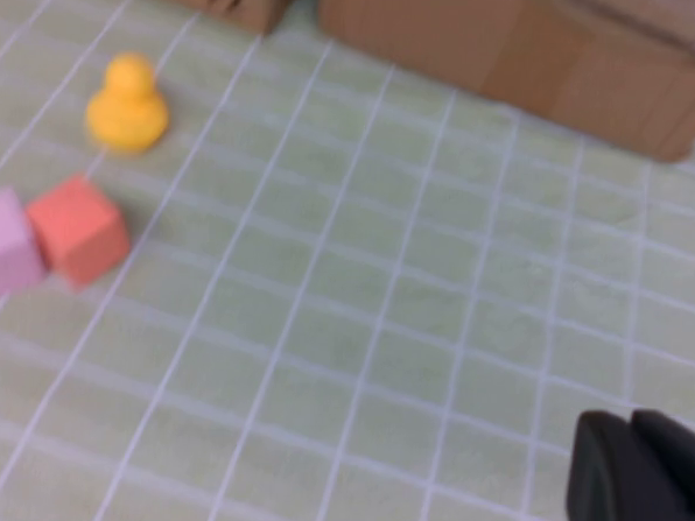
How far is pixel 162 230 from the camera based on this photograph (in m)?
0.41

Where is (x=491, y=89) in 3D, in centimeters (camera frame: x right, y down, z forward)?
(10.2, -12.1, 50.5)

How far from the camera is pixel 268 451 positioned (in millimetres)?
348

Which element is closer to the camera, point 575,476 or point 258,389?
point 575,476

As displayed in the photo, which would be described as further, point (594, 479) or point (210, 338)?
point (210, 338)

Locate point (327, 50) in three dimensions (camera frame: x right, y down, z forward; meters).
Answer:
(-0.015, -0.151, 0.514)

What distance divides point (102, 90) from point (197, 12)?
101 millimetres

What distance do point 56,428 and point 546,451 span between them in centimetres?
24.6

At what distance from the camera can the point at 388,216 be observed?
1.449 ft

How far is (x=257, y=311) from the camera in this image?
38.9 cm

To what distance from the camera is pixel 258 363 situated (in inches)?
14.68

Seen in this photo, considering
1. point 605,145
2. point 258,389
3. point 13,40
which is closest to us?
point 258,389

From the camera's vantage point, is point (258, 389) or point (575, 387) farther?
point (575, 387)

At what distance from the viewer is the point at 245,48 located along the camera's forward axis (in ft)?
1.64

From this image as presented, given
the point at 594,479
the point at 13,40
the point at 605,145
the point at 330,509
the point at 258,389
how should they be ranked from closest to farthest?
the point at 594,479 < the point at 330,509 < the point at 258,389 < the point at 13,40 < the point at 605,145

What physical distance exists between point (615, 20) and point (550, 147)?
0.310 feet

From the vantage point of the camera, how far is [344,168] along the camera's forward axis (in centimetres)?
45.7

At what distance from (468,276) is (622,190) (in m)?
0.14

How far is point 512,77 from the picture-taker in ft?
1.62

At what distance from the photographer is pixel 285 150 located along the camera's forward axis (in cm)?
45.6

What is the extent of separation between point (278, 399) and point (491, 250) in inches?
6.54

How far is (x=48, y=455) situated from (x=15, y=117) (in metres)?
0.21

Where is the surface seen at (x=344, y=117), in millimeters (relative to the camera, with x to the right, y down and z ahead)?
(-2, -97, 481)
